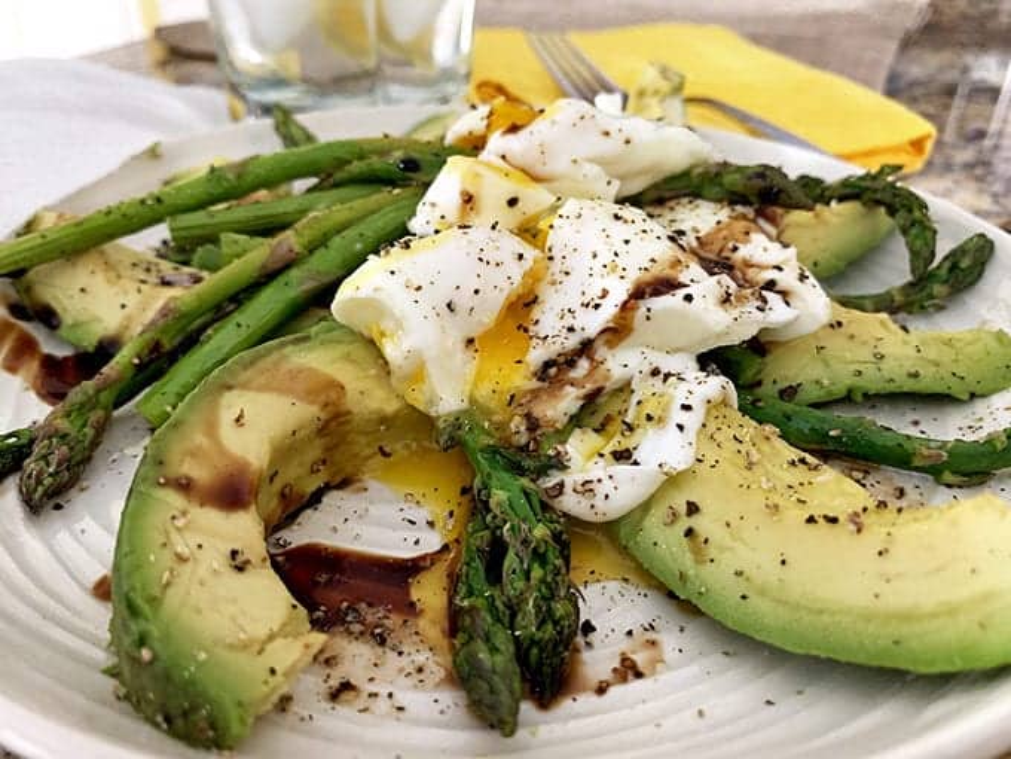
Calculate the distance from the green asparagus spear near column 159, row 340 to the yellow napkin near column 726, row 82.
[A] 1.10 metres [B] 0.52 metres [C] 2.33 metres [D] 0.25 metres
D
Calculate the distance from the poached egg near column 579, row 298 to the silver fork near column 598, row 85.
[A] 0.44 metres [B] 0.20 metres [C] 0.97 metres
B
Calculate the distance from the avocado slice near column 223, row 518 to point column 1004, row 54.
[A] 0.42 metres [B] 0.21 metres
A
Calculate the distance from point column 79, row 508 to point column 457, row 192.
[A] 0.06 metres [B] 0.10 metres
B
